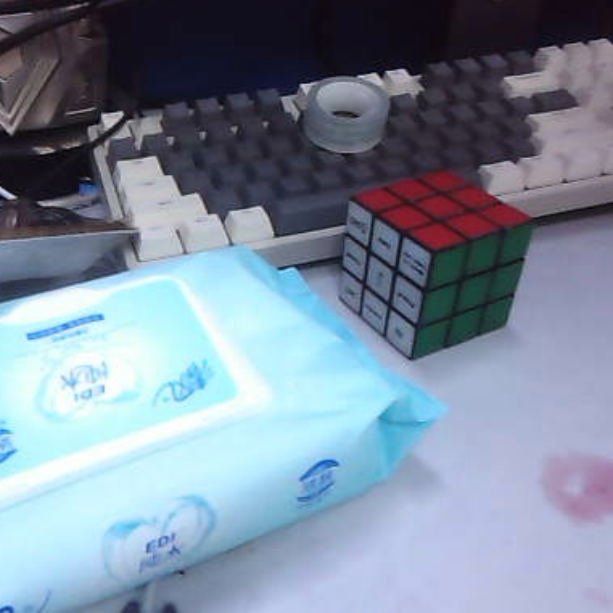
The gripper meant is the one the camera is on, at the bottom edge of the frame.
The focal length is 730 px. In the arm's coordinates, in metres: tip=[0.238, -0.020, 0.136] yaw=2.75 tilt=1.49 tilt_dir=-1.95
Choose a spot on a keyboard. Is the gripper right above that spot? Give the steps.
Keyboard: pixel (567, 127)
Spot straight below the gripper: below the image
Error right in the image ≈ 0.193 m
Error up in the image ≈ 0.345 m
Image right, in the arm's axes = (cos(yaw), sin(yaw)) = (cos(2.75), sin(2.75)) = (-0.924, 0.382)
Image up, in the arm's axes = (-sin(yaw), cos(yaw)) = (-0.382, -0.924)
Move = error right · image right + error up · image up = 0.193 · (-0.924, 0.382) + 0.345 · (-0.382, -0.924) = (-0.310, -0.245) m
New position = tip + move = (0.238, -0.020) + (-0.310, -0.245) = (-0.072, -0.265) m
Length of the move = √((-0.310)² + (-0.245)²) = 0.395 m
Lined up (within 0.02 m)? 0.395 ≥ 0.02, so no
